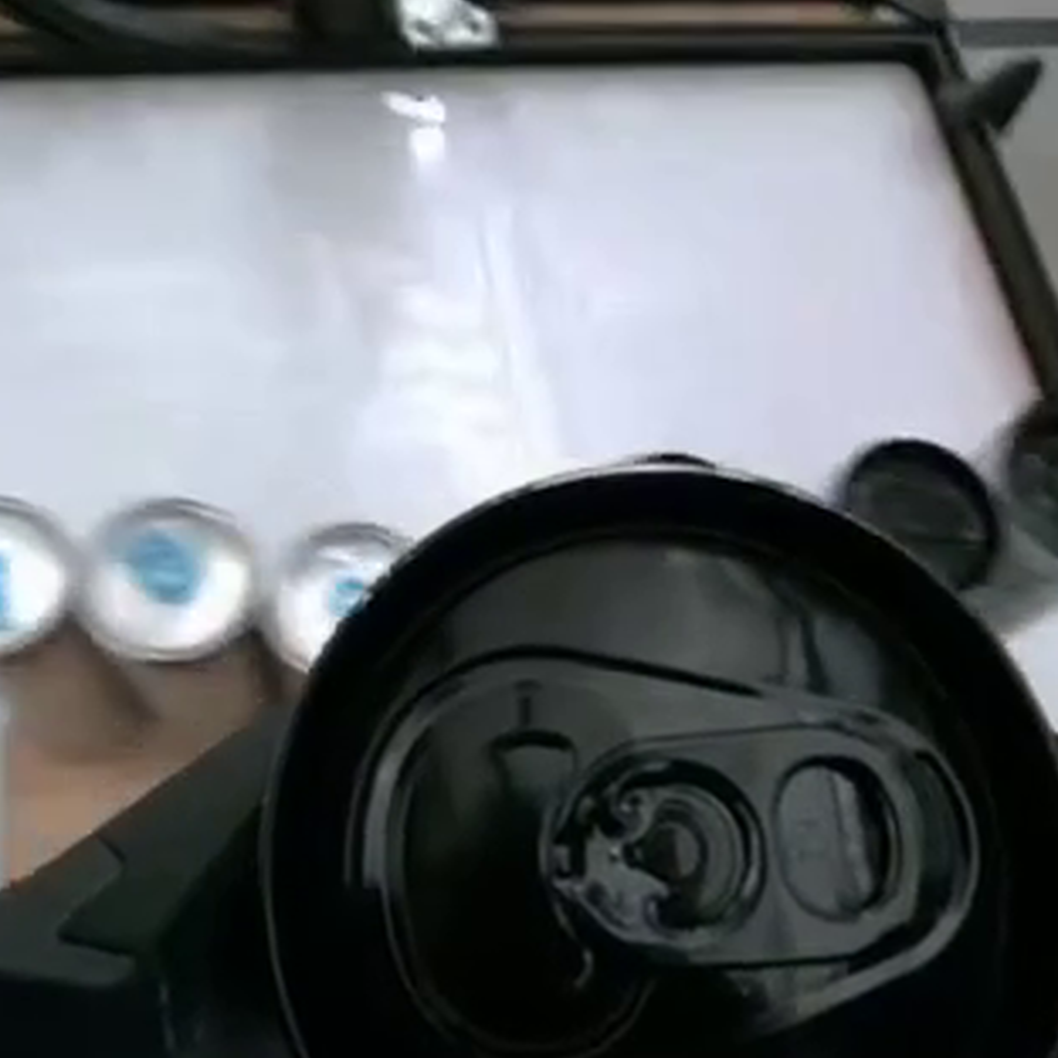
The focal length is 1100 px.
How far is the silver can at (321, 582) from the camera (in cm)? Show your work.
Real size ≈ 4.7 cm
Opposite edges: (270, 646), (366, 528)
Apparent size = sqrt((366 - 270)^2 + (646 - 528)^2) = 152 px
Depth = focal length * real size / apparent size = 1100 * 4.7 / 152 = 34.0 cm
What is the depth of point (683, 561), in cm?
8.5
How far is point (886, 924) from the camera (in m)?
0.075
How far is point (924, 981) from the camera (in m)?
0.074
